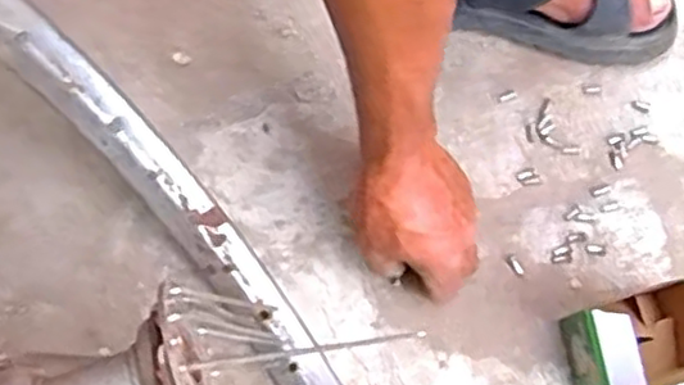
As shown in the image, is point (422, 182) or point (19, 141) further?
point (19, 141)

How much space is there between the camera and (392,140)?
478 millimetres

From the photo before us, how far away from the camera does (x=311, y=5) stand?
0.69m

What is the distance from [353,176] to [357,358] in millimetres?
141

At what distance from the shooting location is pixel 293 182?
647mm

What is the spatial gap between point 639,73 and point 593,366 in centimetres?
26.6

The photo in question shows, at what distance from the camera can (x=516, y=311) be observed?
61.8 cm

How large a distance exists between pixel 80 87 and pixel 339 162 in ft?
0.66

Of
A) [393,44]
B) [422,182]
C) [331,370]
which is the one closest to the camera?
[393,44]

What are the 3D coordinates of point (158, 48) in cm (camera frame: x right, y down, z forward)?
(-14.9, -12.0, 68.7)

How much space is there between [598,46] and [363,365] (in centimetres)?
32.6

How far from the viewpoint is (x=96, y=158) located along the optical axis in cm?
66.3

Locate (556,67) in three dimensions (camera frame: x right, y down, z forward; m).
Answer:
(0.187, -0.109, 0.676)

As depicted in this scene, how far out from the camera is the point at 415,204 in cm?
52.3

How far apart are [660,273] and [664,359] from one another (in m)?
0.07

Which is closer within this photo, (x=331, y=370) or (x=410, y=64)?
(x=410, y=64)

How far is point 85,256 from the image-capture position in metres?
0.65

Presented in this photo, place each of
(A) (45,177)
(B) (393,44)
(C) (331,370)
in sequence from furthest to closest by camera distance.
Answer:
(A) (45,177), (C) (331,370), (B) (393,44)

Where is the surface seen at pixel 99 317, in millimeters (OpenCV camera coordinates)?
(-175, 91, 630)

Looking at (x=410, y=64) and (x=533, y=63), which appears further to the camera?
(x=533, y=63)

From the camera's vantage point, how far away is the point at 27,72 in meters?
0.52

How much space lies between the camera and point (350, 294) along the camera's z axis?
618mm

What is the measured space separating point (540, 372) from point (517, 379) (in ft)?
0.06
